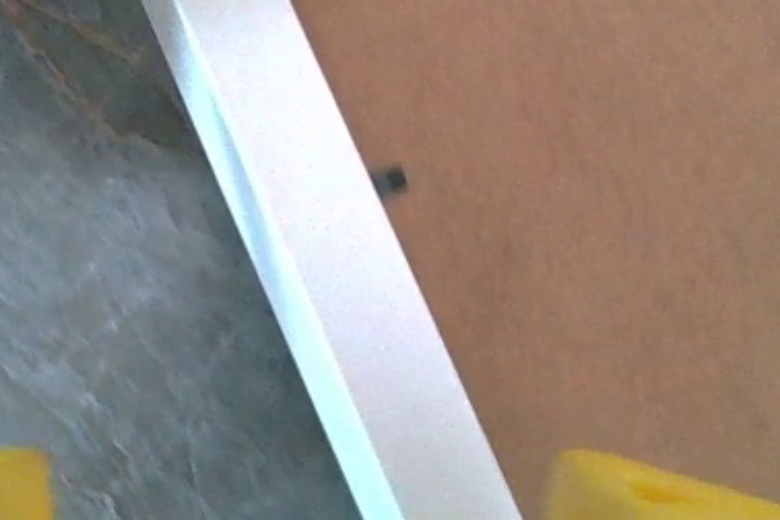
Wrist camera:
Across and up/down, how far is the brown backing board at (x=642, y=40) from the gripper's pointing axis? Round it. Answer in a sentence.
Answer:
In gripper coordinates, pointing the fingers straight at the brown backing board at (x=642, y=40) calls for a shift of 7 cm right and 3 cm up.
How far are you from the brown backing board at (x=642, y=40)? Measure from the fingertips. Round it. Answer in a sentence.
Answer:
Right now, the brown backing board at (x=642, y=40) is 12 cm from the gripper tips.
